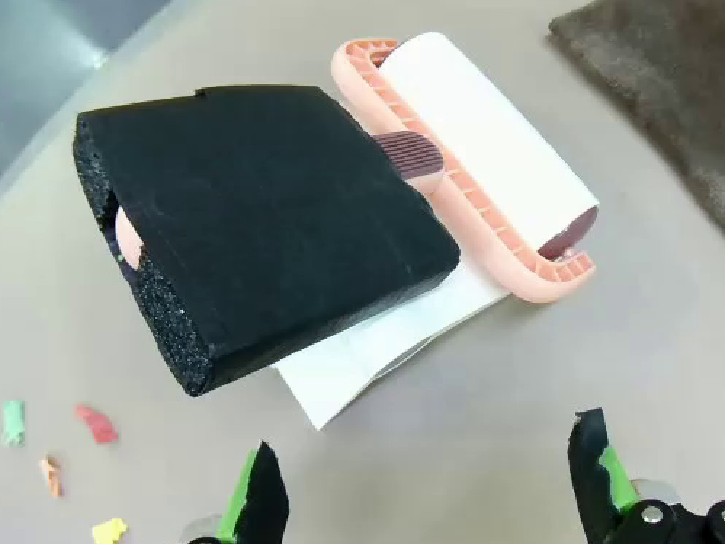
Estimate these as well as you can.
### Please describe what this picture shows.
A pink-framed roller with white sheets and a black foam block around its handle lies on a pale surface, with small colourful scraps and a dark cloth nearby and two green-and-black gripper fingers at the bottom edge.

### What's the distance from my viewpoint to the point at (x=156, y=416), in m? Answer in JSON.
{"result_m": 0.261}

### Tell me how far it is between the roller seen at (x=490, y=153) and the point at (x=708, y=351). Measure in m. Answer in JSON.
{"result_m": 0.143}

### What is the depth separation between the roller seen at (x=490, y=153) and the point at (x=225, y=422), the farther of the two, in m? Answer in JSON.
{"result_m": 0.062}

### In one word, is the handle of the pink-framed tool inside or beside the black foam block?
Inside

### Distance from the point at (x=135, y=115) to the point at (x=156, y=416), in m? Answer in JSON.
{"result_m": 0.187}

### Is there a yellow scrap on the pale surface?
Yes, there is.

